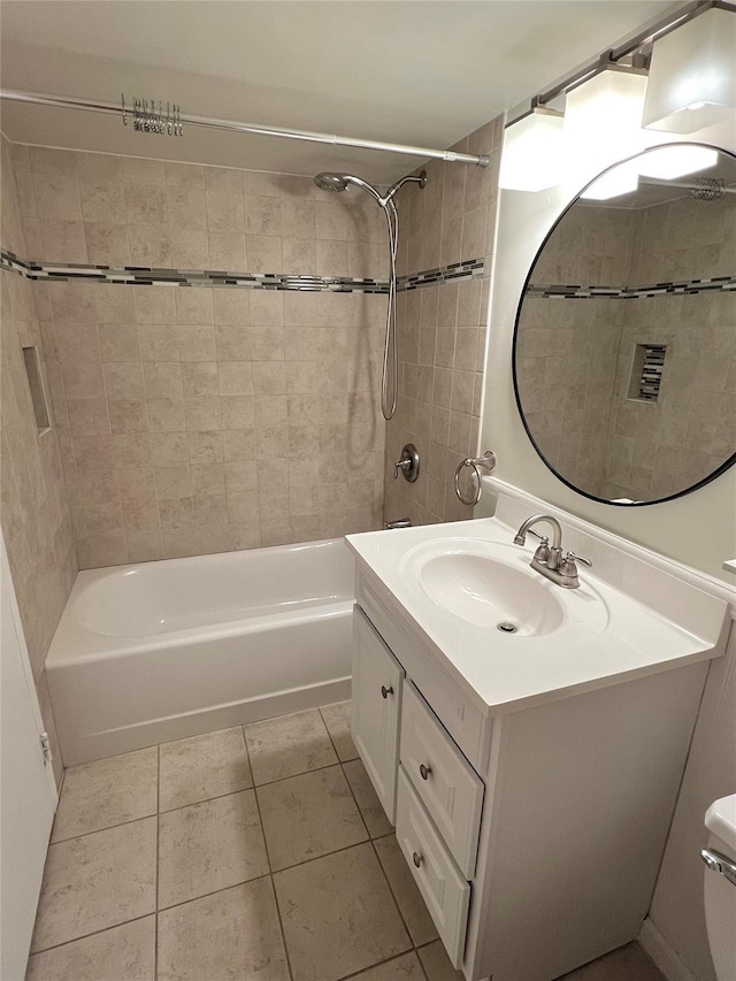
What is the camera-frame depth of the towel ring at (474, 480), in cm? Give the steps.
Edge pixels: (490, 450), (464, 506)
Actual span across the line of sight ≈ 21.3 cm
Span in the image = √((490 − 464)² + (506 − 450)²) = 62 px
Focal length ≈ 500 px
Depth = focal length × actual span / span in the image = 500 × 21.3 / 62 = 171.8 cm
